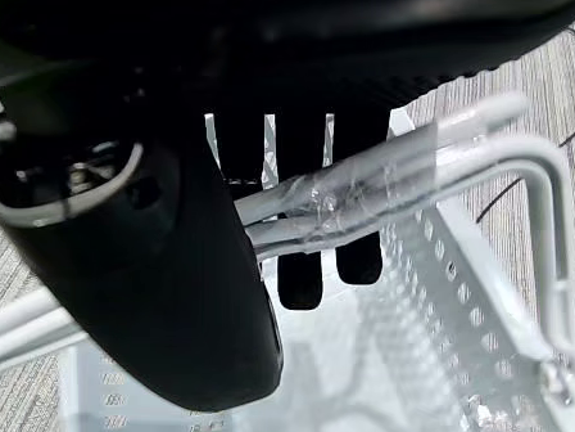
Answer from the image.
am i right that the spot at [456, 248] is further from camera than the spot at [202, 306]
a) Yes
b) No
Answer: a)
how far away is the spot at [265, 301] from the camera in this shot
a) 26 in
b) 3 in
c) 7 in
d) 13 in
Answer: b)
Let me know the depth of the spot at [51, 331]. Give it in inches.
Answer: 4 in.
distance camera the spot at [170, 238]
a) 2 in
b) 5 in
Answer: a)
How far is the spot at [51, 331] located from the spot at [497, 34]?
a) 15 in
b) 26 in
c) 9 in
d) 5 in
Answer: d)
